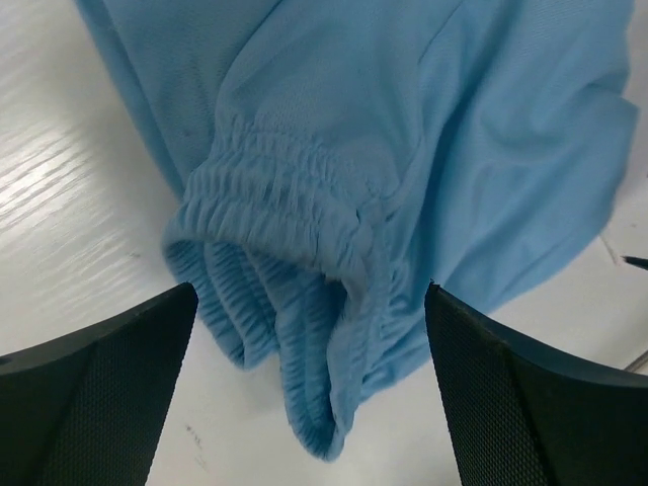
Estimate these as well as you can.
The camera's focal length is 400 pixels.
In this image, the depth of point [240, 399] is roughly 24.5 centimetres.
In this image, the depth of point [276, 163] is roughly 14.8 centimetres.
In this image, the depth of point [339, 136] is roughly 16.1 centimetres.
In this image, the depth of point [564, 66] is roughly 19.9 centimetres.
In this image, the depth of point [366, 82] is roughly 16.7 centimetres.
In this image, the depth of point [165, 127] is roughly 16.3 centimetres.
